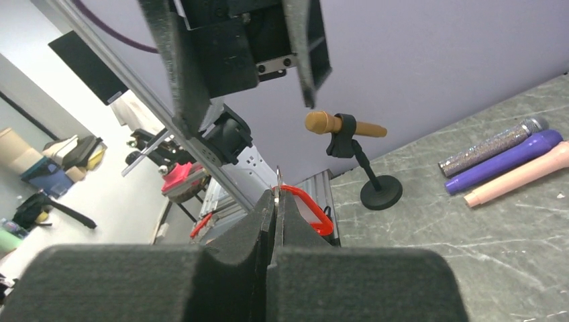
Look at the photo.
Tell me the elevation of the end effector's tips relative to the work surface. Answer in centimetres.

47.7cm

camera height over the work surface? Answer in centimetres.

56.2cm

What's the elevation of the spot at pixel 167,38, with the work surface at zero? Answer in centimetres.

56.3cm

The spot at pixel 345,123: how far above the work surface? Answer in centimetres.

24.2cm

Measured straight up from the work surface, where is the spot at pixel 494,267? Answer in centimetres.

0.0cm

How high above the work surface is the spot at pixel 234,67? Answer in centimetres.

52.3cm

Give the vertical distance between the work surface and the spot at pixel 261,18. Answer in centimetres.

54.0cm

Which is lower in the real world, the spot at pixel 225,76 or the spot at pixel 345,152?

the spot at pixel 345,152

